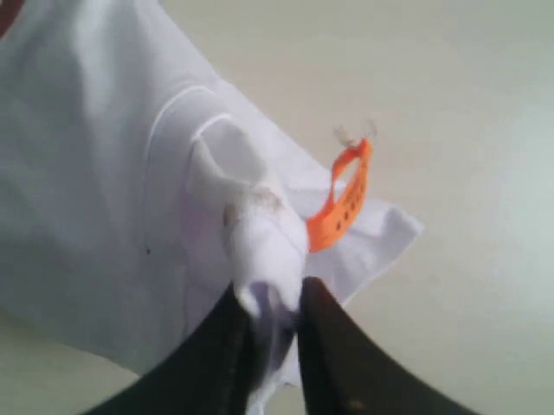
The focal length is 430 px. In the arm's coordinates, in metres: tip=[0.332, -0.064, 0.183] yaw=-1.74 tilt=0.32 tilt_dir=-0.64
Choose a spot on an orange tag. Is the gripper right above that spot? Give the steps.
Orange tag: at (346, 195)
Where the gripper would land: (273, 304)
Error right in the image ≈ 0.089 m
Error up in the image ≈ 0.014 m
Image right, in the arm's axes = (cos(yaw), sin(yaw)) = (cos(-1.74), sin(-1.74)) = (-0.168, -0.986)
Image up, in the arm's axes = (-sin(yaw), cos(yaw)) = (0.986, -0.168)
Move = error right × image right + error up × image up = 0.089 × (-0.168, -0.986) + 0.014 × (0.986, -0.168) = (-0.001, -0.090) m
Goal = tip + move = (0.332, -0.064) + (-0.001, -0.090) = (0.331, -0.154) m
Length of the move = √((-0.001)² + (-0.090)²) = 0.090 m
Lined up (within 0.02 m)? 0.090 ≥ 0.02, so no
